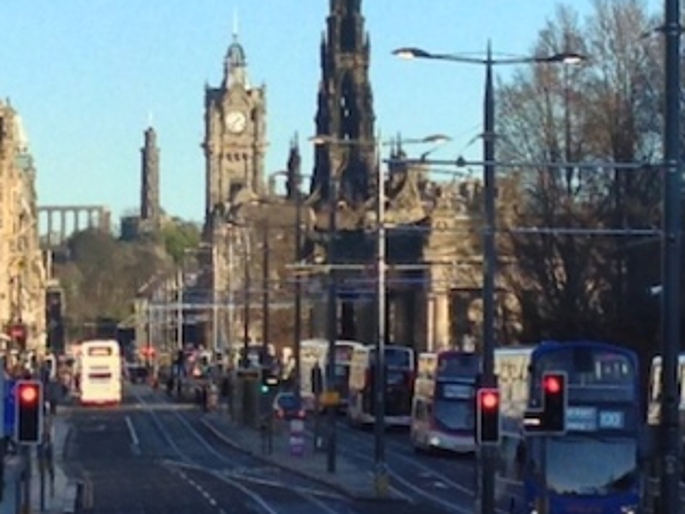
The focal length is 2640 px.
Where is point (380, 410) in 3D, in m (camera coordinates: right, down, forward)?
(0.95, 3.86, 66.12)

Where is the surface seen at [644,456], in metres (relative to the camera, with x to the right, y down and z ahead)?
(6.18, 4.08, 53.79)

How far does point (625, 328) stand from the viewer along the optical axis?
78.4 metres

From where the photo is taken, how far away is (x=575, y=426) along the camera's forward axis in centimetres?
5292

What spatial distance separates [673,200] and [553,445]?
20775 mm

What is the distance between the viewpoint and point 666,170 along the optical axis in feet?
107

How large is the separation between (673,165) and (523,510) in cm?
2181

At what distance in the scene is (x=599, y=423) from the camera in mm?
52936

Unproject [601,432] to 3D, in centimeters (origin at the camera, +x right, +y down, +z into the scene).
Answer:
(522, 354, 5300)

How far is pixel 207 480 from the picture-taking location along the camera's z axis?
77828mm

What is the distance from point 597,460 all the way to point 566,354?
2425mm

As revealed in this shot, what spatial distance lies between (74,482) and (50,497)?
25.7 feet

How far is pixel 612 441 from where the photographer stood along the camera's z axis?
174 ft

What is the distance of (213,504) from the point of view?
6510cm

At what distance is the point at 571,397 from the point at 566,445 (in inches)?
46.6

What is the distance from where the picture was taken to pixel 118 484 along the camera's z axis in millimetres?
75217

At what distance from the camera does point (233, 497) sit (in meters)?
68.2
